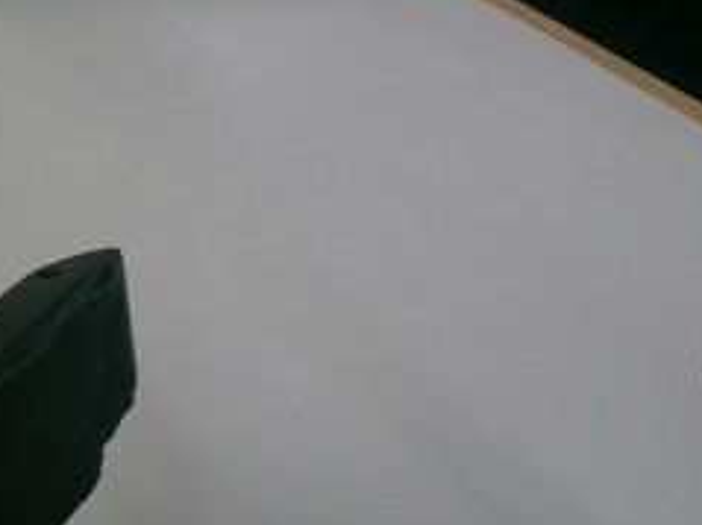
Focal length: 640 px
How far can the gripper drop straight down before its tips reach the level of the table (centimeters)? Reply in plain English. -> To bring its tips level with the table, the hand must descend 7.8 centimeters.
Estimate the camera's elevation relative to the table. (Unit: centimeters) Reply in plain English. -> The camera is 15.2 centimeters above the table.
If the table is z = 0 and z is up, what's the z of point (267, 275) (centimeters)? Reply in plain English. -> Point (267, 275) is 0.0 centimeters above the table.
